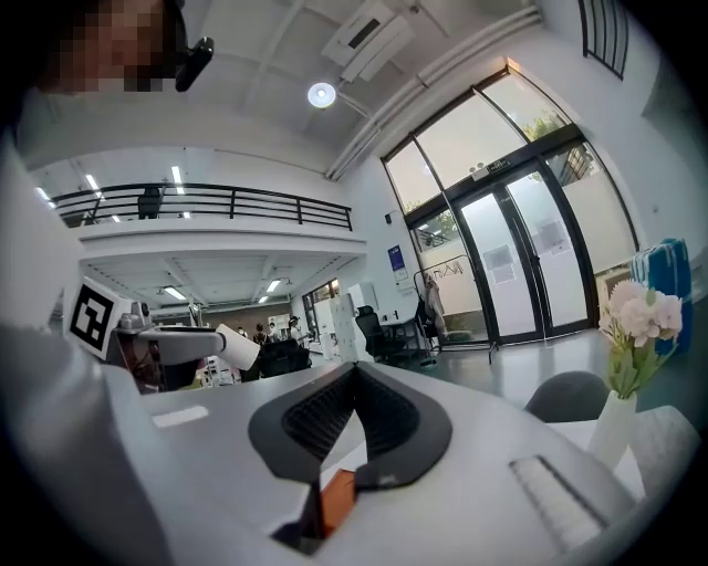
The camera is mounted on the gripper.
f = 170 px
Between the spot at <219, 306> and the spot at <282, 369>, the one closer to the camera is the spot at <282, 369>.
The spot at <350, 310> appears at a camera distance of 3.54 metres.
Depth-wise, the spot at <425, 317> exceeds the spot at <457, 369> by 0.64 metres.
